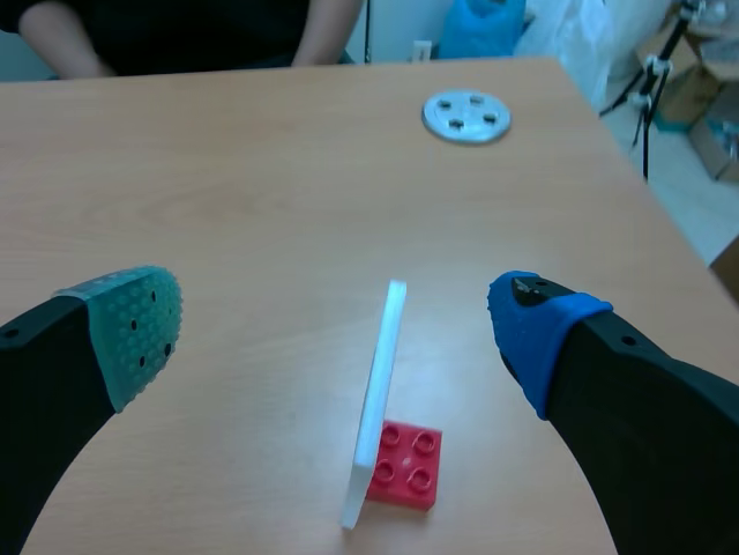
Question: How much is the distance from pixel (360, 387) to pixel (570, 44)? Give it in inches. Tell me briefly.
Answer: approx 64.7 inches

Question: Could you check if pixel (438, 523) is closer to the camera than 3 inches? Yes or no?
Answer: no

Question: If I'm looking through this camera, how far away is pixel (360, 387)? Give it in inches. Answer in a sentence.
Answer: I'd estimate 9.5 inches.

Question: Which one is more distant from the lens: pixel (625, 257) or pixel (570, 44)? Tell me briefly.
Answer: Pixel (570, 44), I'd say.

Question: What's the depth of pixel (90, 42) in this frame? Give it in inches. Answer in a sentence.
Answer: It's 23.1 inches away.

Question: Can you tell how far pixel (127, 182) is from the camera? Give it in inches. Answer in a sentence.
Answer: It's 13.1 inches away.

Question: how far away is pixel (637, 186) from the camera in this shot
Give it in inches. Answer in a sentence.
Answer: Pixel (637, 186) sits about 13.8 inches away.

